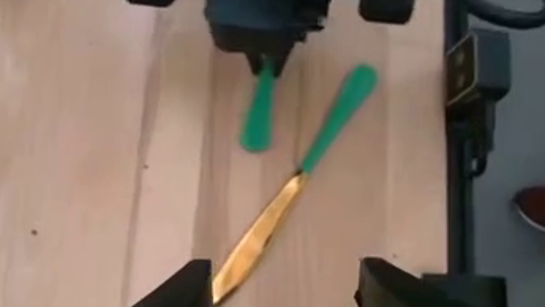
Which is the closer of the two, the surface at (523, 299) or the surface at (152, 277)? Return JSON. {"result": "surface at (152, 277)"}
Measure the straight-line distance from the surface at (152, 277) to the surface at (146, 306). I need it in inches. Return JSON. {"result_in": 11.4}
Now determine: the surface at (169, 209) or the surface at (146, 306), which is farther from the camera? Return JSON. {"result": "surface at (169, 209)"}
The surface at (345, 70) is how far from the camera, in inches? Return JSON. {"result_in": 16.4}
